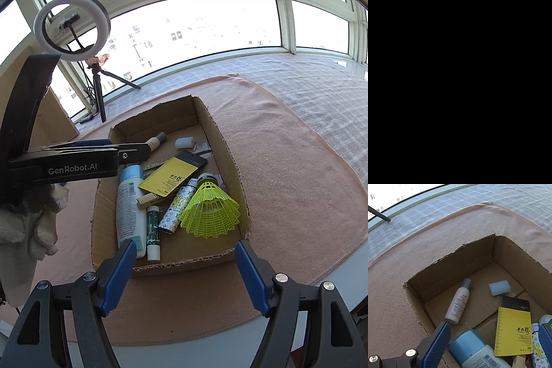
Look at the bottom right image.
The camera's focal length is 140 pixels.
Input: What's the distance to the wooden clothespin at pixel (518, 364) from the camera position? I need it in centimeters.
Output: approx. 13.1 cm
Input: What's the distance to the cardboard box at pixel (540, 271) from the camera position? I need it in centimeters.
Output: approx. 17.9 cm
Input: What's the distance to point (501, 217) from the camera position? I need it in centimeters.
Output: approx. 36.4 cm
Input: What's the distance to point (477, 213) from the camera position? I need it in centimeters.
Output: approx. 38.4 cm
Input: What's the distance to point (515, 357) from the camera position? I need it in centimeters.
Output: approx. 14.2 cm
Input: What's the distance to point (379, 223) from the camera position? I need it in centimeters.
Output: approx. 41.5 cm
